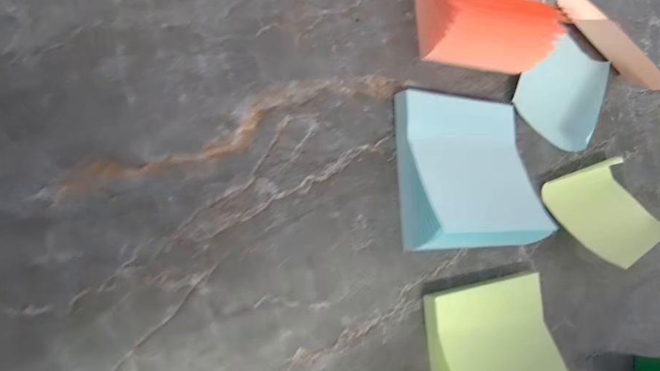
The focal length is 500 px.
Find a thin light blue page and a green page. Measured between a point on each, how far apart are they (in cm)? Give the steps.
Thin light blue page: at (558, 96), depth: about 32.1 cm
Green page: at (593, 206), depth: about 31.7 cm
Offset in the image plane: about 7.0 cm
Depth offset = 32.1 - 31.7 = 0.4 cm
Straight-line distance = sqrt(offset in the image plane^2 + depth offset^2) = sqrt(7.0^2 + 0.4^2) = 7.0 cm
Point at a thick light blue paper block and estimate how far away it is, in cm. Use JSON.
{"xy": [470, 203], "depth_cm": 23.9}
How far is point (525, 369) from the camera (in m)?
0.254
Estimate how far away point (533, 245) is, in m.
0.295
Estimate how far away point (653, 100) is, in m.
0.383
